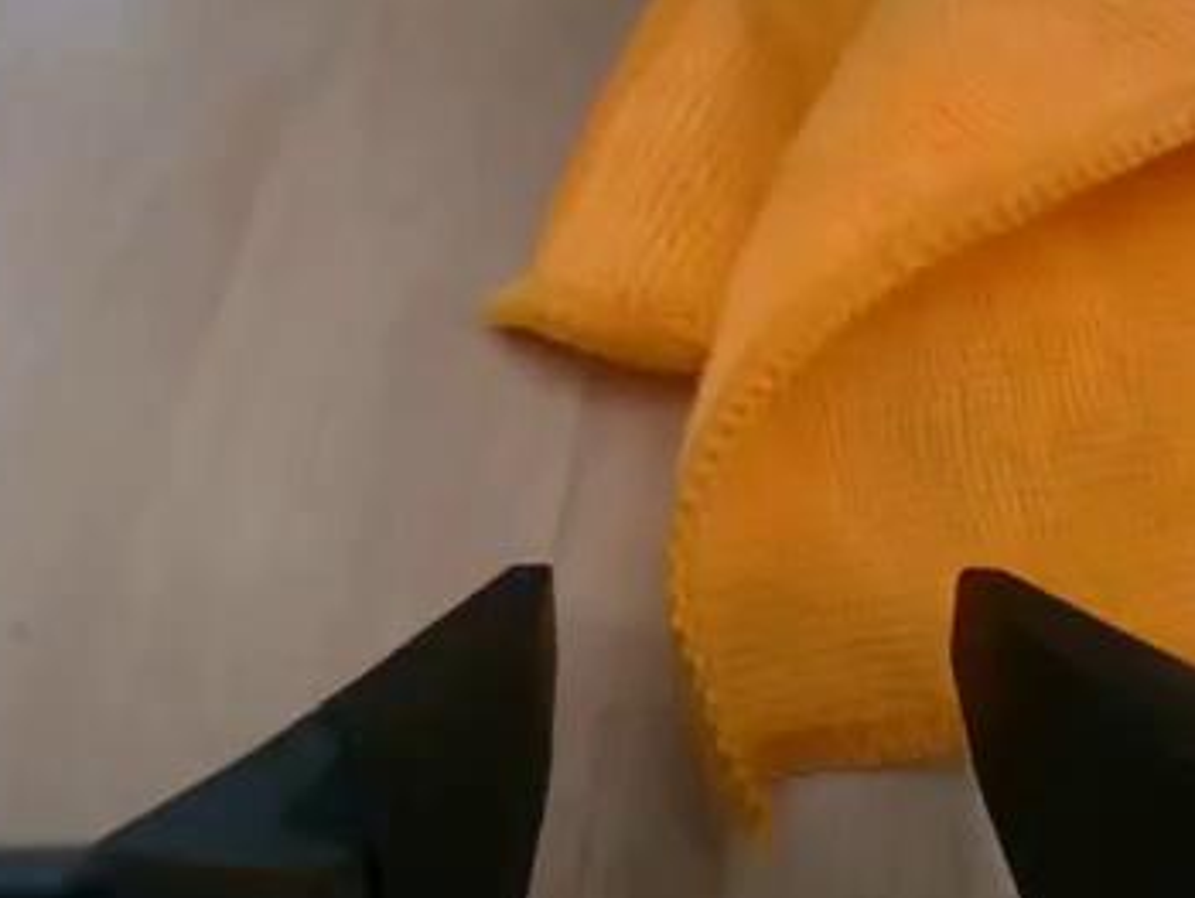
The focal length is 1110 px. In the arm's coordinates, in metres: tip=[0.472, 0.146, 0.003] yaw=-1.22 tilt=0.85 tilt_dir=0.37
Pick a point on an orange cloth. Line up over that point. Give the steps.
Orange cloth: at (1183, 233)
Spot straight below the gripper: (766, 650)
Offset right in the picture ~ 0.049 m
Offset up in the picture ~ 0.047 m
Picture right, in the arm's axes = (cos(yaw), sin(yaw)) = (cos(-1.22), sin(-1.22)) = (0.344, -0.939)
Picture up, in the arm's axes = (-sin(yaw), cos(yaw)) = (0.939, 0.344)
Move = offset right * picture right + offset up * picture up = 0.049 * (0.344, -0.939) + 0.047 * (0.939, 0.344) = (0.061, -0.030) m
Goal = tip + move = (0.472, 0.146) + (0.061, -0.030) = (0.533, 0.116) m
Distance to move = sqrt(0.061**2 + (-0.030)**2) = 0.068 m
Lined up before the move (within 0.02 m)? 0.068 >= 0.02, so no
